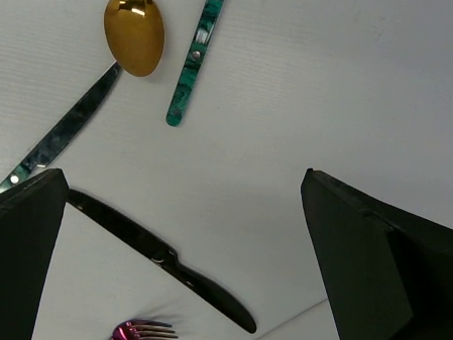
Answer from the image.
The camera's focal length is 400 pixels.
Sliding the camera sideways to centre the gold spoon at x=135, y=32, which way should it move, left or right?
A) right
B) left
=> B
Which way should the gripper drift, right or left, to bump into the gold spoon at x=135, y=32?
A) right
B) left
=> B
